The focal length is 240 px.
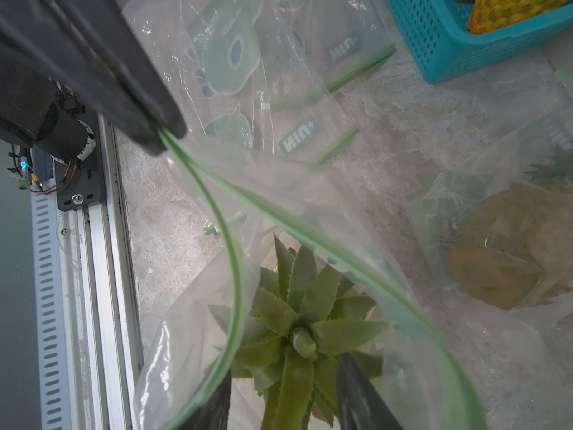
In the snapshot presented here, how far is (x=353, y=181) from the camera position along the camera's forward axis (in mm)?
375

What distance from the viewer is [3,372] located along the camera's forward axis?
12.86 inches

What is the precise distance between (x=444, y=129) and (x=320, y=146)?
0.656 ft

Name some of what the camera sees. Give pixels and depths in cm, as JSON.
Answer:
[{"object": "spiky crown", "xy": [299, 327], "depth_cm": 11.6}]

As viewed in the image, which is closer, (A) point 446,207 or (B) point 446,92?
(A) point 446,207

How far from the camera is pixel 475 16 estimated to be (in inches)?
14.88

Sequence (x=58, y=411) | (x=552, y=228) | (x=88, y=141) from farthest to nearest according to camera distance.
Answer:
(x=88, y=141) → (x=58, y=411) → (x=552, y=228)

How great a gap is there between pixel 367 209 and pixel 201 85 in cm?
33.9

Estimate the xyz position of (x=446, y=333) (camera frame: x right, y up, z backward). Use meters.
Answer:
(0.214, -0.148, -0.319)

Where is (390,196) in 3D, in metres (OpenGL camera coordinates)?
(0.157, 0.025, -0.367)

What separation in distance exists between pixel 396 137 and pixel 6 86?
0.50 meters

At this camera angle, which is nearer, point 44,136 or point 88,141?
point 44,136

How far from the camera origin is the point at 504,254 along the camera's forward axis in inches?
9.61

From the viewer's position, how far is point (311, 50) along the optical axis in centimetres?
41.3

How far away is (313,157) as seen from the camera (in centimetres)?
37.6

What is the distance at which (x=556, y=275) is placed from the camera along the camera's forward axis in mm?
229

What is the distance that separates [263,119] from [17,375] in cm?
49.7

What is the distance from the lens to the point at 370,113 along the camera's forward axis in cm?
40.2
